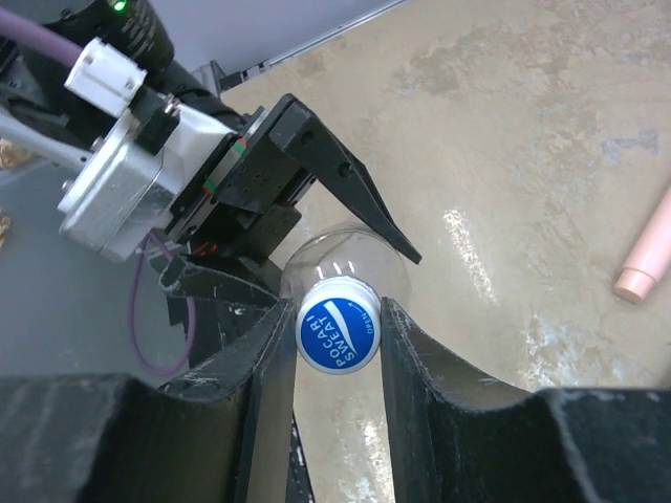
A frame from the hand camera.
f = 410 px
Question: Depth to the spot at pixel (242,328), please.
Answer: Approximately 48.4 centimetres

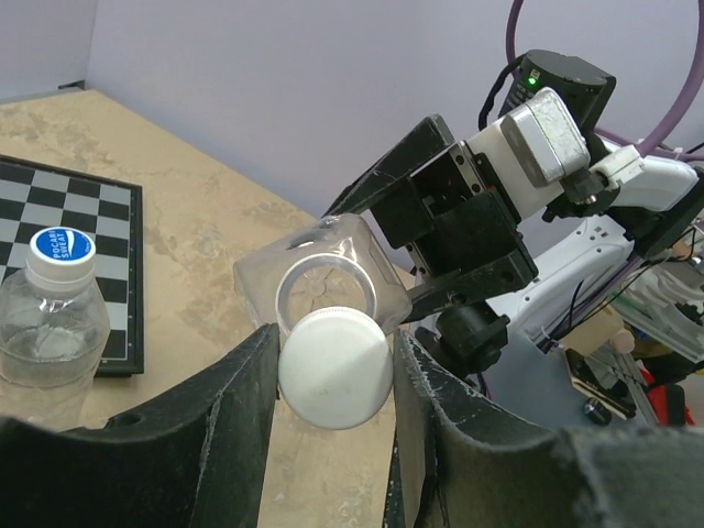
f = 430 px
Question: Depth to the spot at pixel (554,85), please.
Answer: Approximately 27.1 centimetres

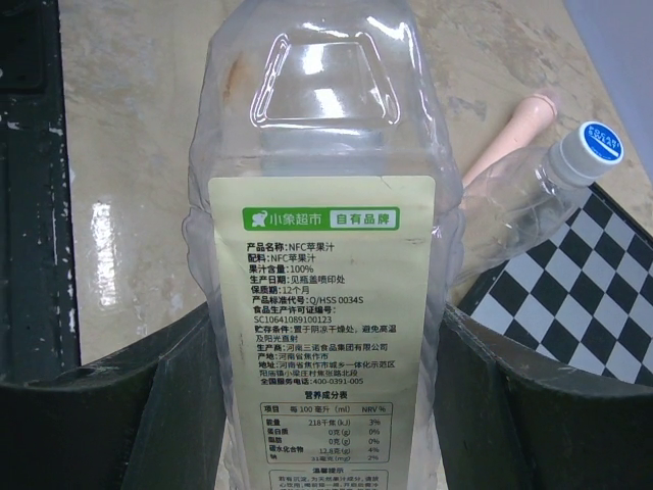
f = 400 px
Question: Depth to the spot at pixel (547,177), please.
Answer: Approximately 24.0 centimetres

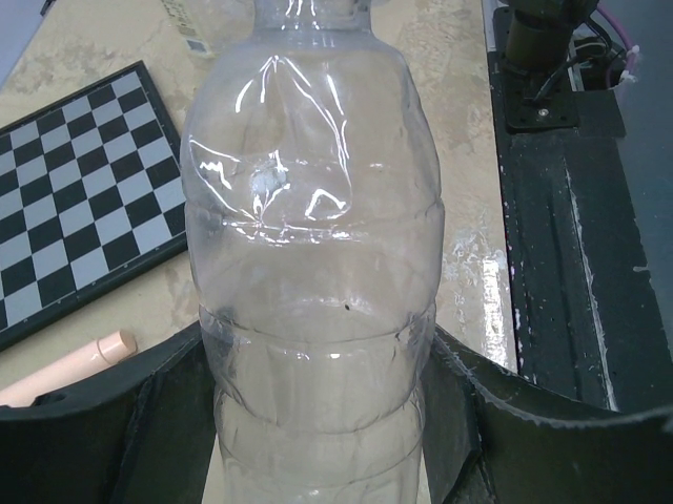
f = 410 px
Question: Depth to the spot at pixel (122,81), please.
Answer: Approximately 54.1 centimetres

